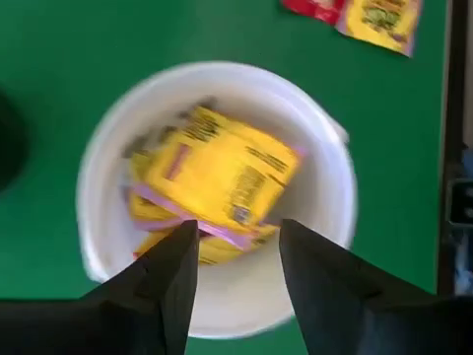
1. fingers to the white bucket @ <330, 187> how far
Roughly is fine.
4 inches
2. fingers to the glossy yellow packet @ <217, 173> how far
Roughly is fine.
4 inches
